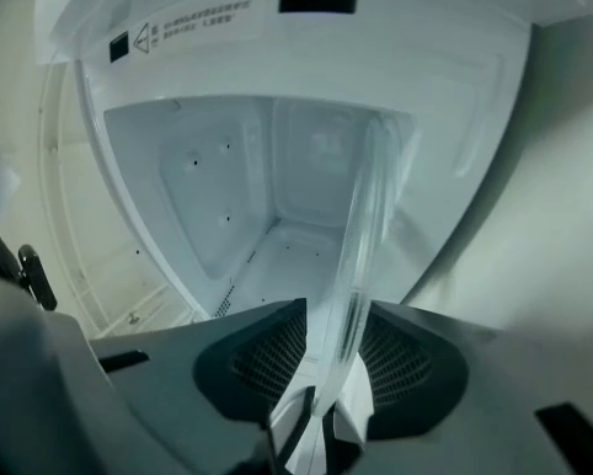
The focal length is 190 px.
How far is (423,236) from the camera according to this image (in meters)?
0.066

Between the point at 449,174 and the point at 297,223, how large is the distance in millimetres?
389

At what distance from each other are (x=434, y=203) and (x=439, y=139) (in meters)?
0.024

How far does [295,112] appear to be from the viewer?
26.2 centimetres

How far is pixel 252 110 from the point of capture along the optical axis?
244 millimetres

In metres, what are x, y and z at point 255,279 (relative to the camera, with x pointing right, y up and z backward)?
(-0.073, -0.075, -0.331)

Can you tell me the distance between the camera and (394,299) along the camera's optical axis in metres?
0.103

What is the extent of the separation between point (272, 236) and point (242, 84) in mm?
365

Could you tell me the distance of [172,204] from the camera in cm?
17.1

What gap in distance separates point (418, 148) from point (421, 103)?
1.4cm

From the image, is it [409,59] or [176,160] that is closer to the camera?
[409,59]

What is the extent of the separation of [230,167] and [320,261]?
0.240 m

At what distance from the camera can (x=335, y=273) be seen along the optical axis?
1.154ft

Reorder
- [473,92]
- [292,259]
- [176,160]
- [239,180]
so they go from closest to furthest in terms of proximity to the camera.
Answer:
[473,92] < [176,160] < [239,180] < [292,259]

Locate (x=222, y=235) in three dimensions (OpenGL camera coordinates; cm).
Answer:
(-11.8, 0.2, -29.2)

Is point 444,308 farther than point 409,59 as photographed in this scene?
Yes

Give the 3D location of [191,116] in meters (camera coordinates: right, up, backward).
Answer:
(-0.113, 0.119, -0.159)

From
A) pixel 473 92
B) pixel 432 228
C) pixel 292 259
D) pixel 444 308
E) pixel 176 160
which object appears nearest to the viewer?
pixel 473 92

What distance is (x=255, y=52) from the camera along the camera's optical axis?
0.040 meters

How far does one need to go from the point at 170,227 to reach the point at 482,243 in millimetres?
239

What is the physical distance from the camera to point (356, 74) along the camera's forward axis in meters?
0.037

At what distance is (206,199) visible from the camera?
0.784 ft

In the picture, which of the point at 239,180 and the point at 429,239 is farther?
the point at 239,180
